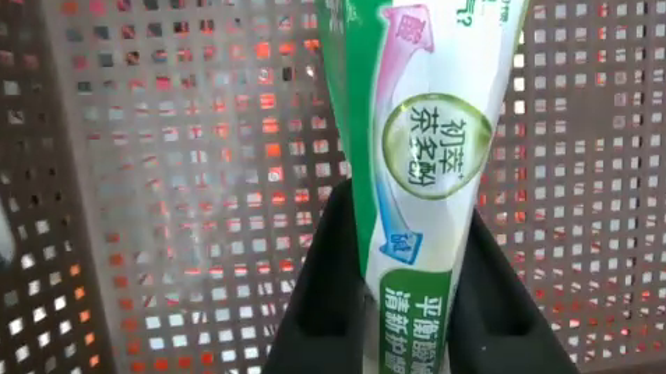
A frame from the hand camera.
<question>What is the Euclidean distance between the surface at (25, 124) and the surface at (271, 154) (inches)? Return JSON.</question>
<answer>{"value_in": 3.8}</answer>
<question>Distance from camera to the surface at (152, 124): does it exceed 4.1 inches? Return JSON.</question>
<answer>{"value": true}</answer>
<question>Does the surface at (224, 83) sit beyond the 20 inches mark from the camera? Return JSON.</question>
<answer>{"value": false}</answer>
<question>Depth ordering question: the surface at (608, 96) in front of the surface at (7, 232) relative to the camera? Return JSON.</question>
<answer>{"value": false}</answer>
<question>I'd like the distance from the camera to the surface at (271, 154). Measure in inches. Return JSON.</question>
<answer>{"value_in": 8.5}</answer>
